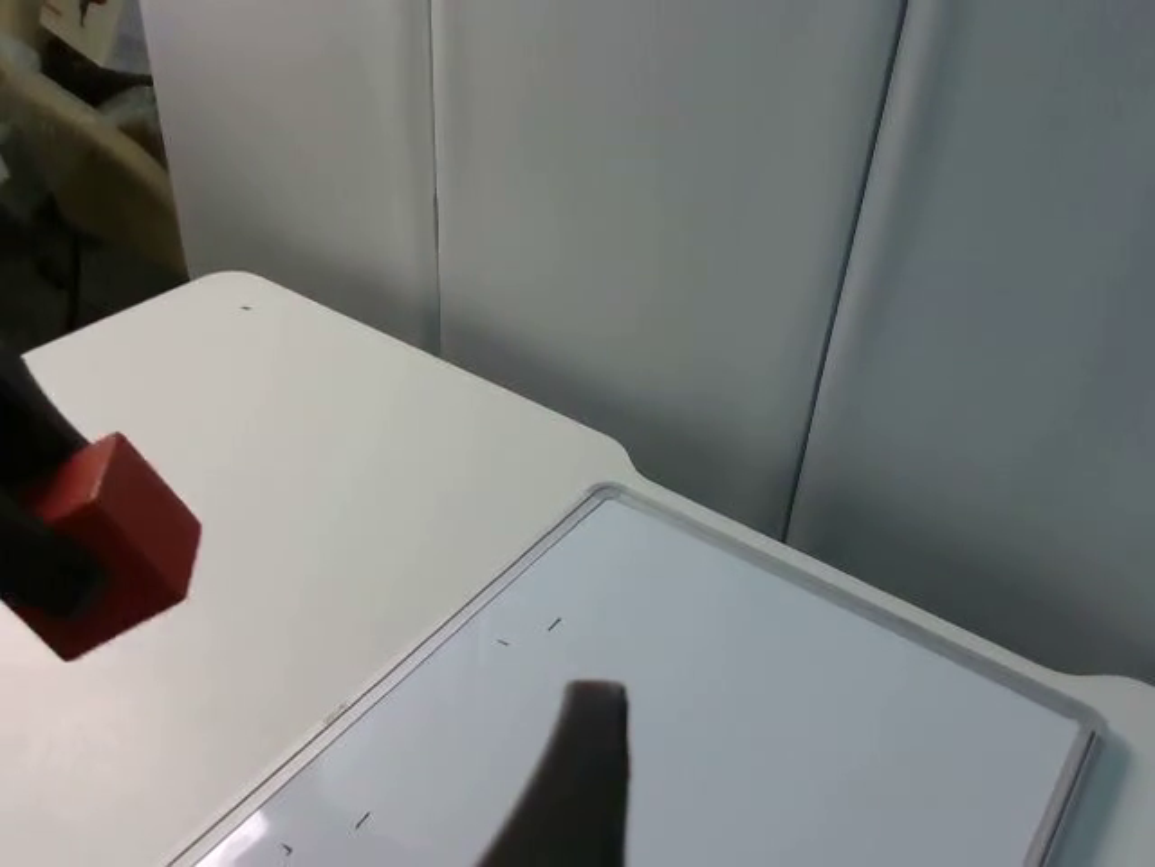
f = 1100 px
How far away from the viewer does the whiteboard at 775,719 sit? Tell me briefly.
The camera sees the whiteboard at 775,719 at a depth of 691 mm.

